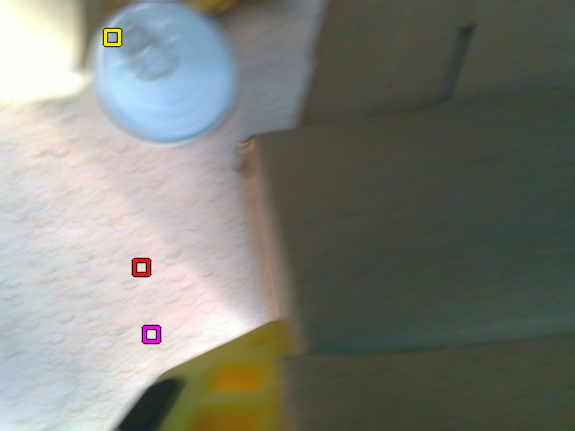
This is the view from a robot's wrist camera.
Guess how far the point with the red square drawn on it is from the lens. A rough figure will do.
Maybe 265 millimetres.

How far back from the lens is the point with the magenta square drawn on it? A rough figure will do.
The point with the magenta square drawn on it sits about 274 millimetres away.

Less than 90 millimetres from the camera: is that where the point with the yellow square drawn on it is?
no

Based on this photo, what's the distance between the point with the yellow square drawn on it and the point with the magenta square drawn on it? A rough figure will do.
Just about 210 millimetres.

